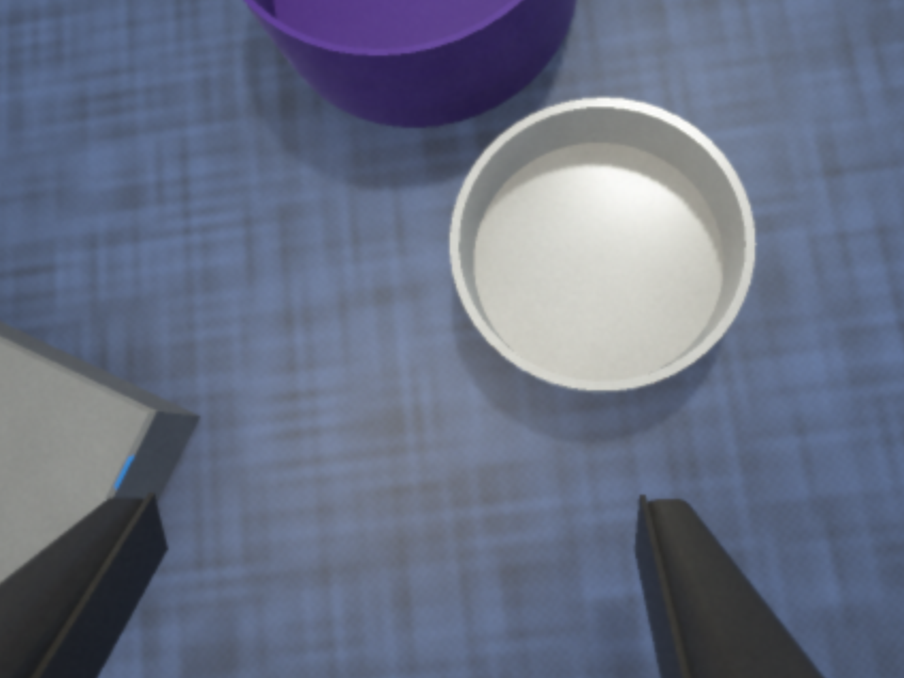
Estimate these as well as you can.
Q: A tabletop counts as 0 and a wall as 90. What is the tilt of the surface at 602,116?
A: 86°.
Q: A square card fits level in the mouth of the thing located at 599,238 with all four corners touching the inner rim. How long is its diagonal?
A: 0.049m.
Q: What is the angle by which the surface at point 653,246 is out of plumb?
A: 90°.
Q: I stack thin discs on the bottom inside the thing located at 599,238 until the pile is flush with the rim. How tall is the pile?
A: 0.014m.
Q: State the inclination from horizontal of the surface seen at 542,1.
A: 90°.
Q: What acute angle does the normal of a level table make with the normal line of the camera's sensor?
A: 12°.
